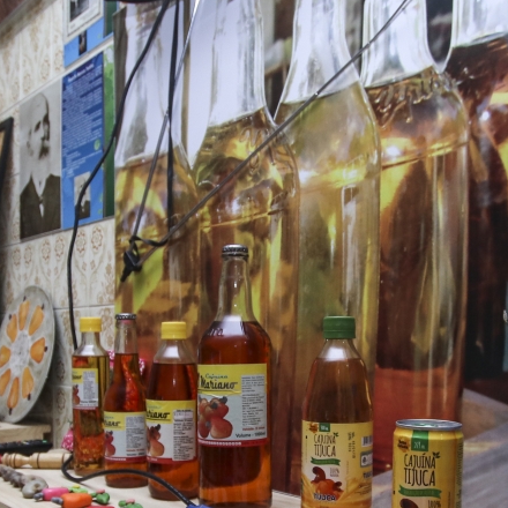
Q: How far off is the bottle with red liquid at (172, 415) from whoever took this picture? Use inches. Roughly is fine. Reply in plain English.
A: The bottle with red liquid at (172, 415) sits about 36in away.
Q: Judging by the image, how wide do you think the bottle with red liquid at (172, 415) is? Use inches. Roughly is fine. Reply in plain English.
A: Around 2in across.
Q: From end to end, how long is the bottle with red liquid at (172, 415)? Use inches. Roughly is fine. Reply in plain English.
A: Best guess, 8in.
